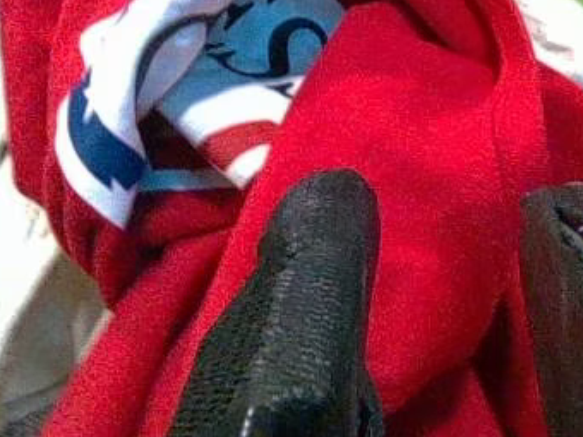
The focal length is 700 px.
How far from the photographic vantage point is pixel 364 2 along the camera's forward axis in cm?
19.1

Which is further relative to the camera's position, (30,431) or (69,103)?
(30,431)

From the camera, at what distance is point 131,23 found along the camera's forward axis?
156mm

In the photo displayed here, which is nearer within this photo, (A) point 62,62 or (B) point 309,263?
(B) point 309,263

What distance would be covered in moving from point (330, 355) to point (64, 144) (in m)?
0.123

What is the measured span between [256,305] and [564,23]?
182 mm

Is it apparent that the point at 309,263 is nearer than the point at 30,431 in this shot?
Yes

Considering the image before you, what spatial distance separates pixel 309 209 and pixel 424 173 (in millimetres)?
65

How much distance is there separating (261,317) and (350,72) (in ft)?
0.372

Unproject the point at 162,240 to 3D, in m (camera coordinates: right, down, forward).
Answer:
(-0.032, 0.006, 0.182)

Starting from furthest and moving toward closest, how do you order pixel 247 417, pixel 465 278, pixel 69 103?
pixel 69 103 > pixel 465 278 > pixel 247 417

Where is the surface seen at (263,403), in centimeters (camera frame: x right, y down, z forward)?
(-0.2, 1.5, 6.0)

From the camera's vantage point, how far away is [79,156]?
165 millimetres

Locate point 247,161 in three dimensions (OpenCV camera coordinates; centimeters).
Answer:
(-1.0, -1.3, 16.3)

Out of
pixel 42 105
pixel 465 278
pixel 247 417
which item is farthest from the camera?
pixel 42 105

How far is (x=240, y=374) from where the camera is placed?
63 millimetres

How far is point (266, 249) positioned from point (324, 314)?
1.3 cm

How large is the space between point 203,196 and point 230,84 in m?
0.029

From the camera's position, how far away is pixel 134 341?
176mm

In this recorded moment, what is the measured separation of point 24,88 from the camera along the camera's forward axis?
0.231m

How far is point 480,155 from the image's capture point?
0.140m

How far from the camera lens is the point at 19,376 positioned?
0.251 m

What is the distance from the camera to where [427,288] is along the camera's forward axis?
0.406 ft
